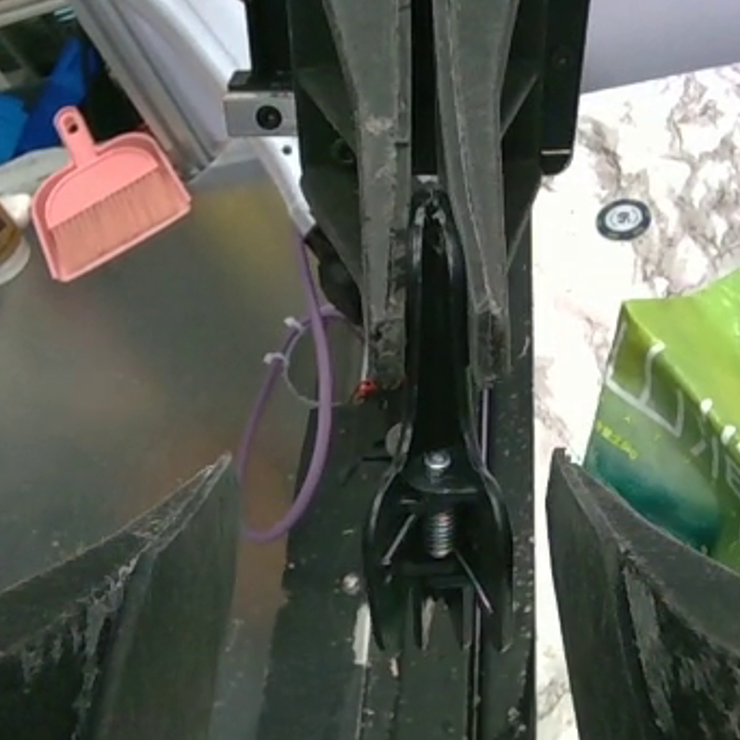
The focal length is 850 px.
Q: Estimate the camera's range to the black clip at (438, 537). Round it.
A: 13cm
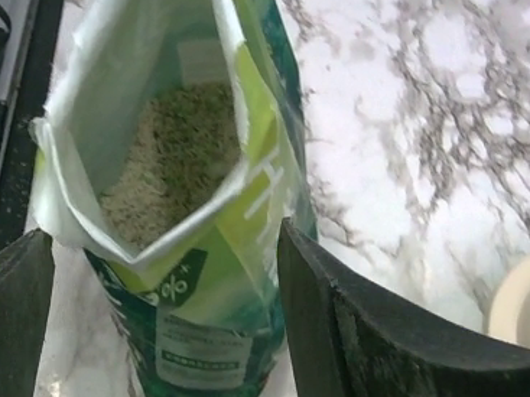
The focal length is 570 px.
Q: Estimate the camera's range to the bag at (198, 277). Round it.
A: 17cm
